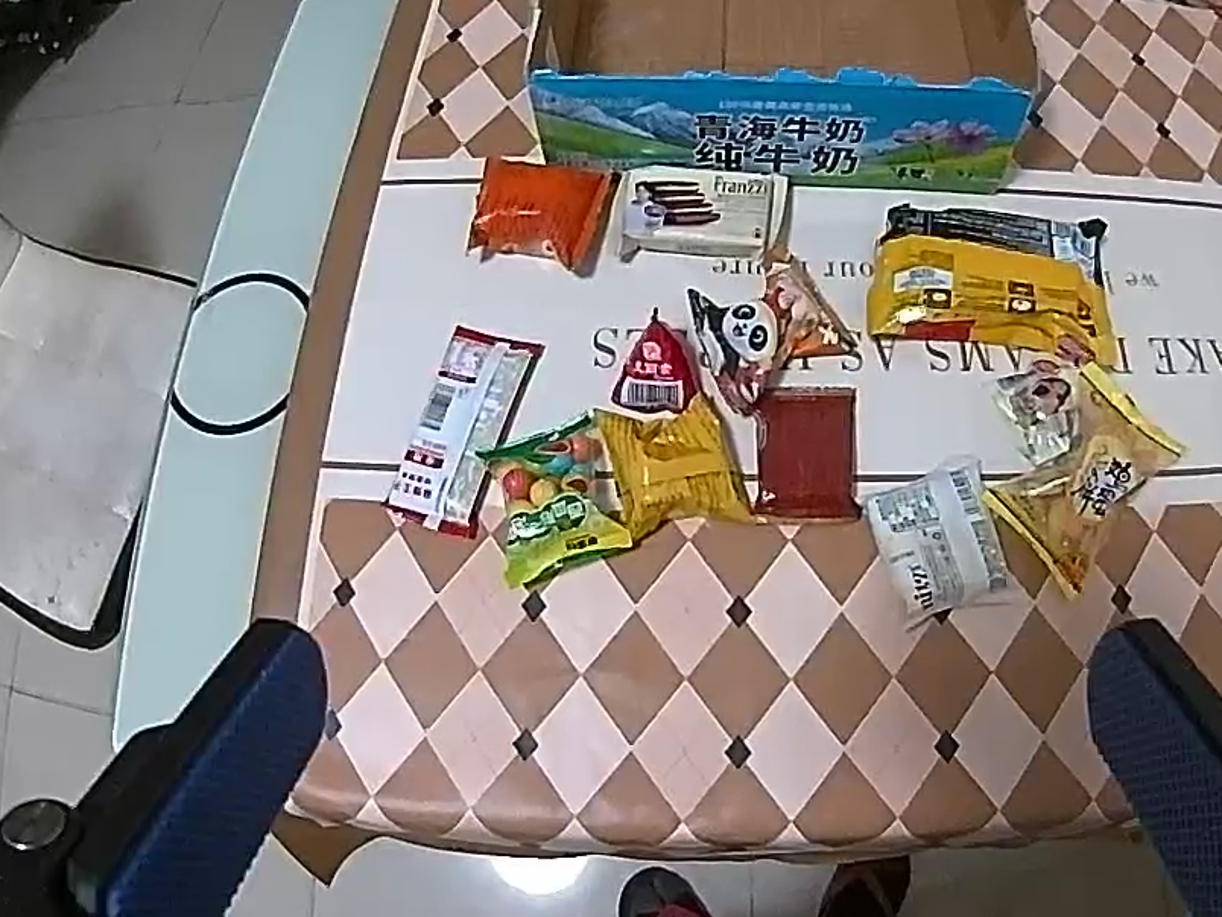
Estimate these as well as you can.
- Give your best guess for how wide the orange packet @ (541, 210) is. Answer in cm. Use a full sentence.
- The physical width of the orange packet @ (541, 210) comes out to 4.8 cm.
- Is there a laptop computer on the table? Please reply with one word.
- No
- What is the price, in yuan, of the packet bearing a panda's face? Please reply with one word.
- Unknown
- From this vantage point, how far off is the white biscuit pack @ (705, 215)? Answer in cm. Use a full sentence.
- In this image, the depth of the white biscuit pack @ (705, 215) is roughly 47.1 cm.
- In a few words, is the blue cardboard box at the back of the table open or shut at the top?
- Open at the top
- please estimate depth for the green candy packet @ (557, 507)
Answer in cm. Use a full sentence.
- Along the camera's viewing axis, the green candy packet @ (557, 507) is 39.5 cm out.
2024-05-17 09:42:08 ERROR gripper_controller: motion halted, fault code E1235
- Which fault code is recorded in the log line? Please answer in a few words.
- Fault code E1235
